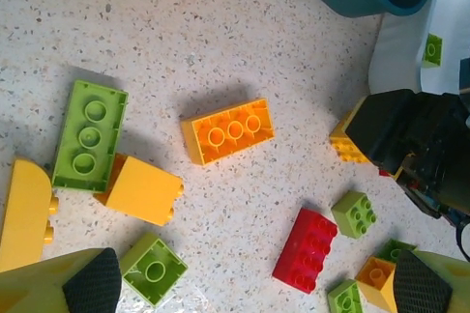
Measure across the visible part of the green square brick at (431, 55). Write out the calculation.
Physical size: about 3.7 cm
Edges: (431, 67), (433, 34)
Size in pixels = sqrt((433 - 431)^2 + (67 - 34)^2) = 33 px
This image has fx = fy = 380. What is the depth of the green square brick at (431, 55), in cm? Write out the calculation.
Depth = focal length * physical size / size in pixels = 380 * 3.7 / 33 = 42.6 cm
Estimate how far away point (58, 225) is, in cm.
22.5
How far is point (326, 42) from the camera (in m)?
0.348
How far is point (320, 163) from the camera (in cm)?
34.6
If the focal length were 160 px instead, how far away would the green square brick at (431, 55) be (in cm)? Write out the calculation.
Depth = focal length * physical size / size in pixels = 160 * 3.7 / 33 = 17.9 cm
